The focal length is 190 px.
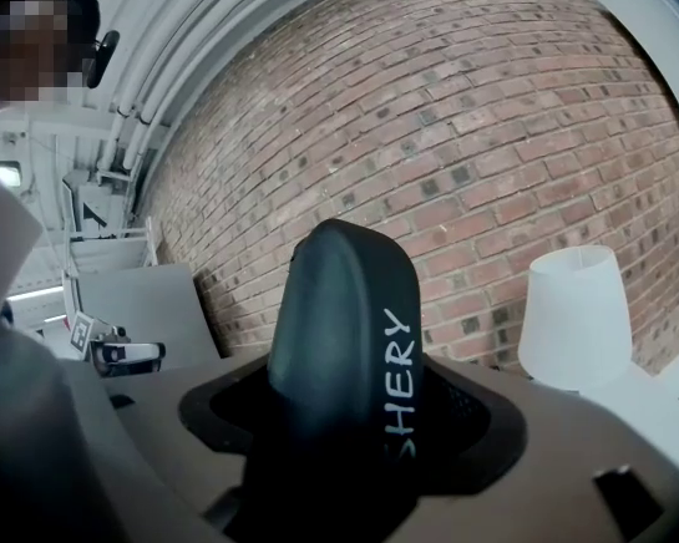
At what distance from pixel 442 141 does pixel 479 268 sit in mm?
323

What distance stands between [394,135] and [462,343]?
57.2 cm

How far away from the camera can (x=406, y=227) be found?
1.423 feet

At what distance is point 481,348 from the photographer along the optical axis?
0.393 m

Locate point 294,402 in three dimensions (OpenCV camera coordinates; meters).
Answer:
(-0.019, 0.054, 0.068)

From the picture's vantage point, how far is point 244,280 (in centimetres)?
70.7

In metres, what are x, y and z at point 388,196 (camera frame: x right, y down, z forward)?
(0.122, -0.191, 0.441)

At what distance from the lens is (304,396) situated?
0.219 feet

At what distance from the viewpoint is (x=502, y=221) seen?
1.100ft

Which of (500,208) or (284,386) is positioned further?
(500,208)

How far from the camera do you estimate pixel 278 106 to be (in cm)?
53.4

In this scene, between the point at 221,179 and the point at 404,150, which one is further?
the point at 221,179

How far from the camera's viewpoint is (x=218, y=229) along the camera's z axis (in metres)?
0.743

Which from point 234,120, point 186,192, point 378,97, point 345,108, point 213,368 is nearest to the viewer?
point 213,368

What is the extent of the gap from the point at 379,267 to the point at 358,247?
14mm

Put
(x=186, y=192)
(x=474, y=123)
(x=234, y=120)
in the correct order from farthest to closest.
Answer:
(x=186, y=192)
(x=234, y=120)
(x=474, y=123)

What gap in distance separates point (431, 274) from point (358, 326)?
415 mm

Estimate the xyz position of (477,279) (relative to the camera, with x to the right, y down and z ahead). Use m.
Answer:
(0.328, 0.022, 0.380)

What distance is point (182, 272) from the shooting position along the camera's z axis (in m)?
0.741

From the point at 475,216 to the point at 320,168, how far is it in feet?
1.422

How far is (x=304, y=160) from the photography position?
20.49 inches

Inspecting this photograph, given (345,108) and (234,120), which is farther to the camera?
(234,120)

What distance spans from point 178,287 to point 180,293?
29mm
